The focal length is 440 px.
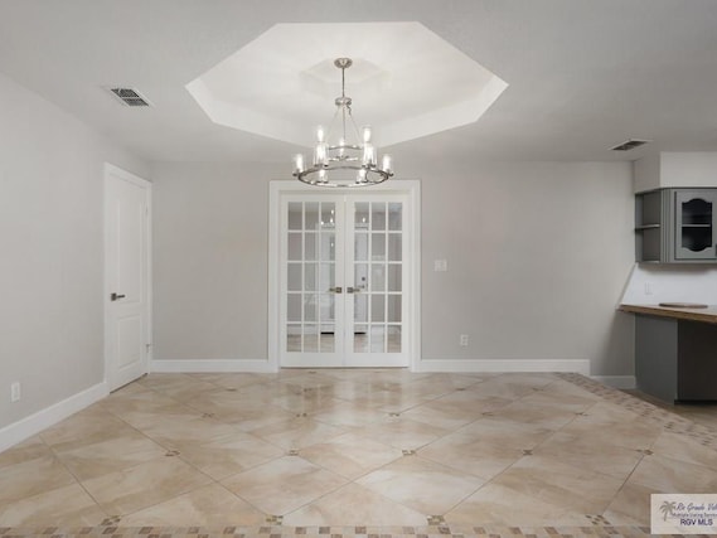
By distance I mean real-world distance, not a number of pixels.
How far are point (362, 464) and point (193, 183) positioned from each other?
374 centimetres

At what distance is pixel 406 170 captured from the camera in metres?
5.18

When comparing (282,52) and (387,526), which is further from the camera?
(282,52)

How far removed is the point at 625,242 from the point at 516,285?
4.45 ft

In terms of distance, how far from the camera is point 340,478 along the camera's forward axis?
2.53 m

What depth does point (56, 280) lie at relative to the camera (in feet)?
11.1

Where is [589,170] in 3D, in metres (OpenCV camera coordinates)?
(2.68, -1.14, 5.23)

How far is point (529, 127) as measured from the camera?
399 centimetres

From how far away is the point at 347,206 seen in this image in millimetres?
5327

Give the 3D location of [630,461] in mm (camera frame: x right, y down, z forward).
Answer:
(1705, 1211, 2832)

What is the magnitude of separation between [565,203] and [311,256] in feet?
9.97

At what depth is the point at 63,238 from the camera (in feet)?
11.4

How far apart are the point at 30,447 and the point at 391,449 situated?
244 cm

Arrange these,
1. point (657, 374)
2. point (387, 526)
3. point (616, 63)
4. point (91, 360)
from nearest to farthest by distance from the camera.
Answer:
1. point (387, 526)
2. point (616, 63)
3. point (91, 360)
4. point (657, 374)

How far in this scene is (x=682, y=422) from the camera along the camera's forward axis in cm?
362

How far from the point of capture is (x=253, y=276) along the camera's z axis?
5.08 meters

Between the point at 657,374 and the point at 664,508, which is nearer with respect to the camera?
the point at 664,508

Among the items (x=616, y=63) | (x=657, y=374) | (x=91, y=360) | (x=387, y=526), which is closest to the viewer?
(x=387, y=526)

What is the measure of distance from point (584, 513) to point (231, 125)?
377 cm

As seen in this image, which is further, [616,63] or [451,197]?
[451,197]

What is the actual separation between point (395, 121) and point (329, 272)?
191 centimetres

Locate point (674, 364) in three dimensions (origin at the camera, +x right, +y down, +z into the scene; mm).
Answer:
(3168, 961, 4544)

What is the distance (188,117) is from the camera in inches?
143
